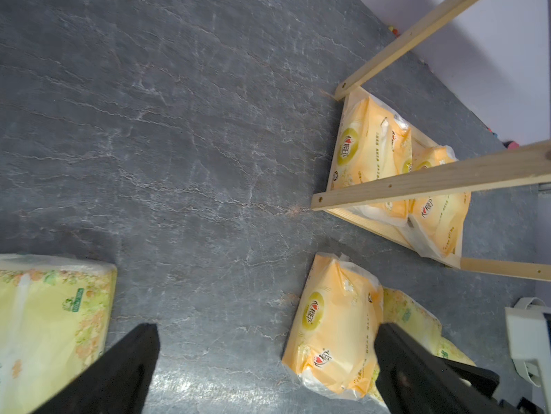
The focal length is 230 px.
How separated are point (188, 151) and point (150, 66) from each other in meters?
0.091

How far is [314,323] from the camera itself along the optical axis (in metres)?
0.253

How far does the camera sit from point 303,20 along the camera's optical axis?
1.091 ft

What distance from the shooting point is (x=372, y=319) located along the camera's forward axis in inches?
11.33

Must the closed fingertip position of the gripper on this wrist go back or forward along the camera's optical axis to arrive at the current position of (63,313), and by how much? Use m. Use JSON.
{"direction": "forward", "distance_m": 0.061}

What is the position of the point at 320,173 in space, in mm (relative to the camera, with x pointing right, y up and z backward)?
(61, 43, -323)

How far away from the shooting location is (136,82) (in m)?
0.227

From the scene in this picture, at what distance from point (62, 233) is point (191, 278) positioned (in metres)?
0.118

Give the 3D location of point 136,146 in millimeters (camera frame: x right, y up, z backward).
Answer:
(-139, 57, -222)

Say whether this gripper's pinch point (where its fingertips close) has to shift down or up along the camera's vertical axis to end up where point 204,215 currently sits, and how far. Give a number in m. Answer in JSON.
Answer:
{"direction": "up", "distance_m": 0.041}

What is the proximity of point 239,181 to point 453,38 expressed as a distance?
480 mm

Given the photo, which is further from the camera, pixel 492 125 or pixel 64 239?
pixel 492 125

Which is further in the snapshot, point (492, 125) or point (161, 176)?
point (492, 125)

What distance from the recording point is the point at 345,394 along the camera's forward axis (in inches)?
10.60

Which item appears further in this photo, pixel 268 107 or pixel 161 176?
pixel 268 107

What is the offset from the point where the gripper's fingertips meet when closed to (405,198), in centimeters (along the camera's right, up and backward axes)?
(11.3, 5.6, -10.5)

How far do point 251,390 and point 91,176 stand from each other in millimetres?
264

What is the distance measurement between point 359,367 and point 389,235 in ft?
0.540

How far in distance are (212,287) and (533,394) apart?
0.757 meters

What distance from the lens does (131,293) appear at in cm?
21.1

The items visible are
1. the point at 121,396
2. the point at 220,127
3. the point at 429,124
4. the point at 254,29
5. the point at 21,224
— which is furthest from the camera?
the point at 429,124

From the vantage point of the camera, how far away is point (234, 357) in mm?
250

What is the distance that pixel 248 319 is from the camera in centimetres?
26.0

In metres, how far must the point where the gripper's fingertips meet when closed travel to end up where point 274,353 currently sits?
0.207

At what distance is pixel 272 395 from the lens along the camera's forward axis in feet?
0.876

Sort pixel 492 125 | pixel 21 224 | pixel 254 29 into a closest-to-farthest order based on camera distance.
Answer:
pixel 21 224
pixel 254 29
pixel 492 125

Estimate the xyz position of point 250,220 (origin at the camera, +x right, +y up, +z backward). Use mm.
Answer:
(-30, -15, -271)
